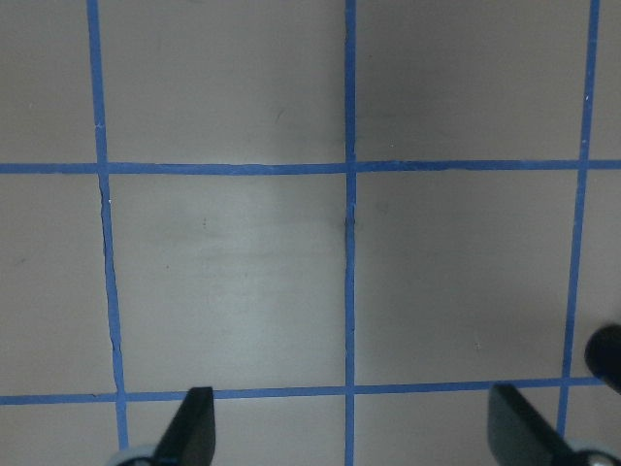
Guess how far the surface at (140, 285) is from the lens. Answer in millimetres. About 455mm.
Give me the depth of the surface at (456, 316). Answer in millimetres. About 479mm.
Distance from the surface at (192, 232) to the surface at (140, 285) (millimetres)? About 77mm.
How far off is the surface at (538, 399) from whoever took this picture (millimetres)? About 499mm.
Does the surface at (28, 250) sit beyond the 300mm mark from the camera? Yes.
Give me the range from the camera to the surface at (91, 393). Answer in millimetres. About 470mm.
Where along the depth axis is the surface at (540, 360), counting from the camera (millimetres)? About 493mm.
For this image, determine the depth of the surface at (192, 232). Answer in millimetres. About 450mm.
